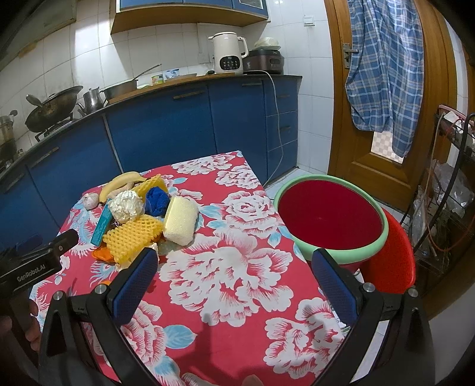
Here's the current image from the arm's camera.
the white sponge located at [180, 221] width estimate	5 cm
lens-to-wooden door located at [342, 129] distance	103 cm
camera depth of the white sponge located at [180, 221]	26 cm
